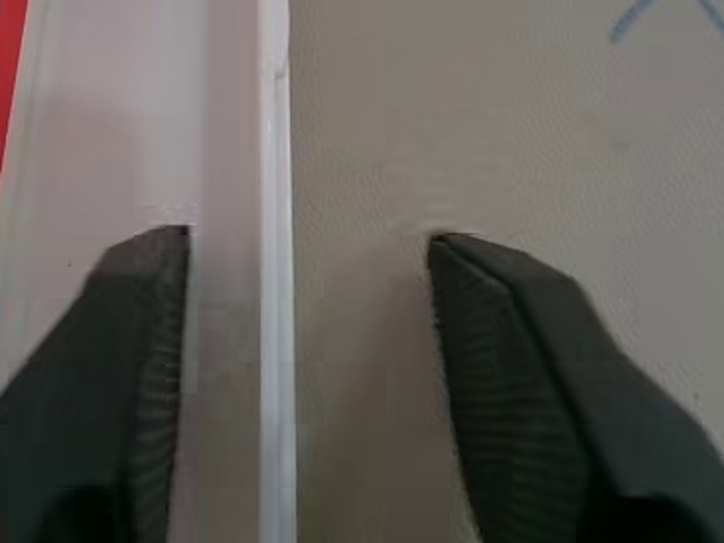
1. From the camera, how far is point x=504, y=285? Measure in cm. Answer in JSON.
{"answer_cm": 9.7}
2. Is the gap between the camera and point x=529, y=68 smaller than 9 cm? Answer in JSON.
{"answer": false}
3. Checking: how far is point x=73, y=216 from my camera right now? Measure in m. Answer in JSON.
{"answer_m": 0.109}
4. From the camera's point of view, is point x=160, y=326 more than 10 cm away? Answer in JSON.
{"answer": false}
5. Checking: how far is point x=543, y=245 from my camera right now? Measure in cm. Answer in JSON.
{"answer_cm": 10.9}
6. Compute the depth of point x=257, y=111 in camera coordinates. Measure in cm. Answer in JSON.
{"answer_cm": 11.1}
